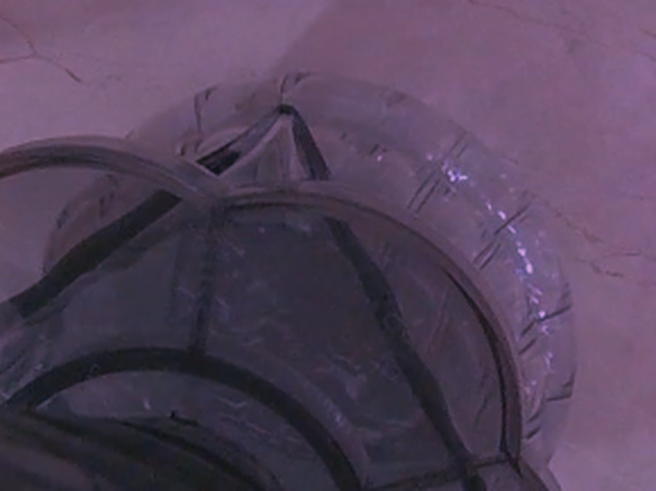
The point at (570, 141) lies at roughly one hundred eighty-six millimetres from the camera.
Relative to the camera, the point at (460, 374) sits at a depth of ninety-six millimetres.
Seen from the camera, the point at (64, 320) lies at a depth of one hundred three millimetres.
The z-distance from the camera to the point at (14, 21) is one hundred ninety-nine millimetres.
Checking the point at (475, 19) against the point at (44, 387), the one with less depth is the point at (44, 387).
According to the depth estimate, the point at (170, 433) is ninety-nine millimetres from the camera.
